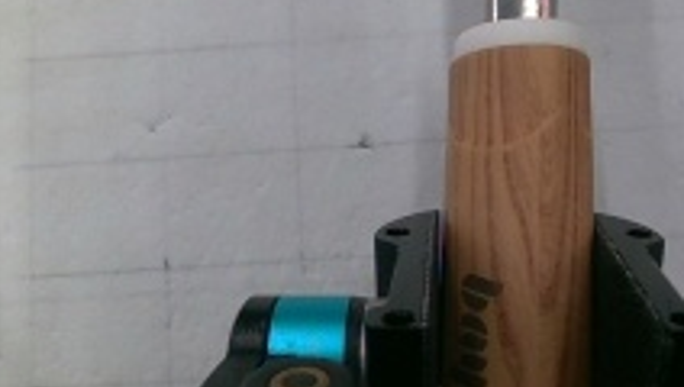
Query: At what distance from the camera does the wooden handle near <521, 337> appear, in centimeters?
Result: 7.8 centimeters
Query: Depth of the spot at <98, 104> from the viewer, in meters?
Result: 0.135 meters
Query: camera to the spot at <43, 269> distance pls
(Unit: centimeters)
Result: 13.1 centimeters
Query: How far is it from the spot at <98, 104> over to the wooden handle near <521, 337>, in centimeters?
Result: 9.1 centimeters
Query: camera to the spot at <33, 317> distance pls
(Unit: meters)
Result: 0.130 meters
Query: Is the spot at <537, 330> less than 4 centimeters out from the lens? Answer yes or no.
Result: no
